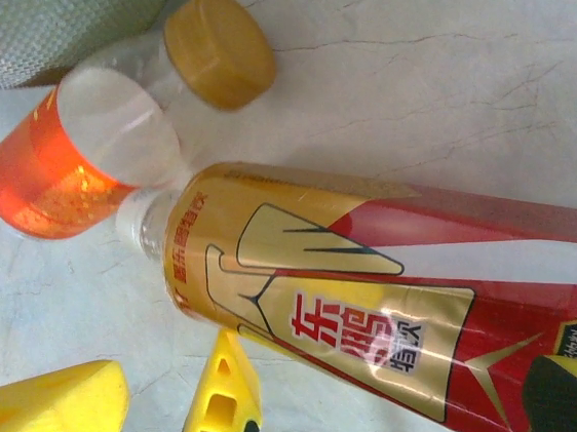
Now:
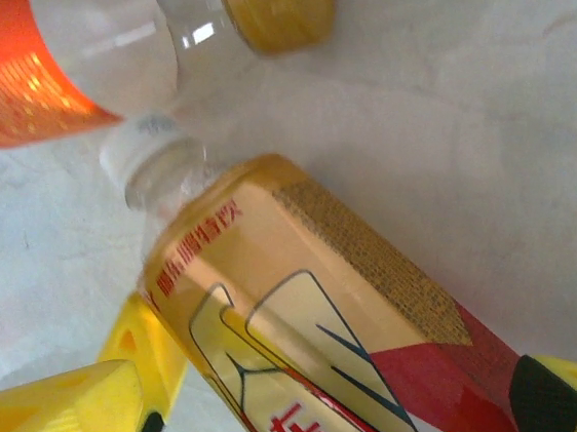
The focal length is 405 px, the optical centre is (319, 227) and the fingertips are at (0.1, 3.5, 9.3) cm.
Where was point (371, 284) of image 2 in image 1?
[314, 189]
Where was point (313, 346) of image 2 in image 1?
[286, 245]
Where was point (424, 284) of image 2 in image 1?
[370, 181]
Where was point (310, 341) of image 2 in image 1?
[283, 243]
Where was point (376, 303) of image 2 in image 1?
[321, 197]
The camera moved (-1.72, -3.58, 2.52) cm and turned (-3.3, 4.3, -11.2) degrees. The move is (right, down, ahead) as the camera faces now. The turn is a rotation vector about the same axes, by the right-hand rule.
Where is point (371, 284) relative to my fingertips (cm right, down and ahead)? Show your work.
Same point in image 1: (314, 189)
Lens distortion: small
Corrected for the turn = (314, 189) rotated by (3.3, -4.3, 11.2) degrees = (293, 162)
Parallax in y = 162 - 284 = -122 px
Pixels from centre = 162 - 227 = -65 px
Depth = (focal length * move down - pixels from centre * move ahead) / parallax = (405 * (-3.58) - (-65) * 2.52) / (-122) = (-1449.9 - (-163.8)) / (-122) = -1286.1 / (-122) = 10.5 cm
Right of the camera = (x - centre x) * depth / focal length = (371 - 319) * 10.5 / 405 = 1.3 cm
Down from the camera = (y - centre y) * depth / focal length = (284 - 227) * 10.5 / 405 = 1.5 cm
Offset = (right, down, depth) - fingertips = (1.3, 1.5, 10.5) - (0.1, 3.5, 9.3) = (1.2, -2.0, 1.2) cm
Between the fingers? no
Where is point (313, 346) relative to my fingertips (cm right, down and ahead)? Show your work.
Same point in image 1: (286, 245)
Lens distortion: small
Corrected for the turn = (286, 245) rotated by (3.3, -4.3, 11.2) degrees = (255, 212)
Parallax in y = 212 - 346 = -134 px
Pixels from centre = 212 - 227 = -15 px
Depth = (focal length * move down - pixels from centre * move ahead) / parallax = (405 * (-3.58) - (-15) * 2.52) / (-134) = (-1449.9 - (-37.8)) / (-134) = -1412.1 / (-134) = 10.5 cm
Right of the camera = (x - centre x) * depth / focal length = (313 - 319) * 10.5 / 405 = -0.2 cm
Down from the camera = (y - centre y) * depth / focal length = (346 - 227) * 10.5 / 405 = 3.1 cm
Offset = (right, down, depth) - fingertips = (-0.2, 3.1, 10.5) - (0.1, 3.5, 9.3) = (-0.3, -0.4, 1.2) cm
Between the fingers? maybe
